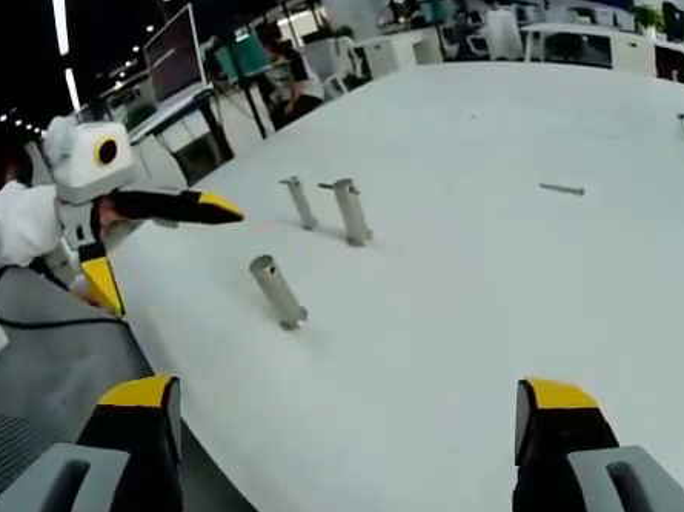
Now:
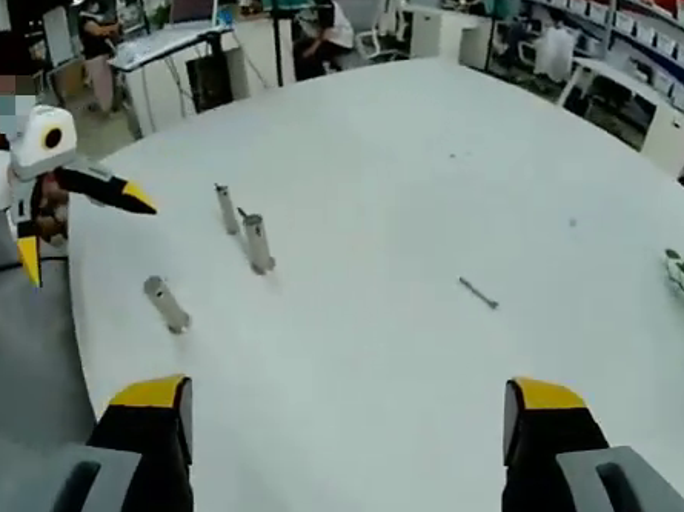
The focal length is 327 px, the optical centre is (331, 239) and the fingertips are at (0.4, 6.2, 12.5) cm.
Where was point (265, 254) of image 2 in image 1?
[361, 223]
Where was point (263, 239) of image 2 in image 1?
[357, 202]
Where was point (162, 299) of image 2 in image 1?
[273, 279]
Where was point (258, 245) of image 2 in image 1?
[353, 207]
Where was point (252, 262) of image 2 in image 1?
[347, 236]
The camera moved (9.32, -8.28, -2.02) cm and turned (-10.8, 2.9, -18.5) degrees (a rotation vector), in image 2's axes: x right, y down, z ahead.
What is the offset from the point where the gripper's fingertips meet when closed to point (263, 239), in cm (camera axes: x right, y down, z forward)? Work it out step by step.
In image 1: (357, 202)
Lens distortion: small
Without the rotation = (357, 202) rotated by (10.8, -2.9, 18.5) degrees = (362, 147)
Parallax in x = 362 - 263 = 99 px
Pixels from centre = 362 - 331 = 31 px
Depth = (focal length × move right - pixels from centre × move ahead) / parallax = (327 × 9.32 - 31 × (-2.02)) / 99 = (3047.64 - (-62.62)) / 99 = 3110.26 / 99 = 31.4 cm
Right of the camera ≈ -6.7 cm
Down from the camera ≈ 0.0 cm
From the fingertips = (right, down, depth) - fingertips = (-6.7, 0.0, 31.4) - (0.4, 6.2, 12.5) = (-7.1, -6.2, 18.9) cm
Would the fingertips close on that exact spot? no
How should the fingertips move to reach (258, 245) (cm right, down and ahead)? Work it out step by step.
In image 1: (353, 207)
Lens distortion: small
Without the rotation = (353, 207) rotated by (10.8, -2.9, 18.5) degrees = (357, 150)
Parallax in x = 357 - 258 = 99 px
Pixels from centre = 357 - 331 = 26 px
Depth = (focal length × move right - pixels from centre × move ahead) / parallax = (327 × 9.32 - 26 × (-2.02)) / 99 = (3047.64 - (-52.52)) / 99 = 3100.16 / 99 = 31.3 cm
Right of the camera = (x - centre x) × depth / focal length = (258 - 331) × 31.3 / 327 = -7.0 cm
Down from the camera = (y - centre y) × depth / focal length = (245 - 239) × 31.3 / 327 = 0.6 cm
From the fingertips = (right, down, depth) - fingertips = (-7.0, 0.6, 31.3) - (0.4, 6.2, 12.5) = (-7.4, -5.6, 18.8) cm
Would the fingertips close on that exact spot? no
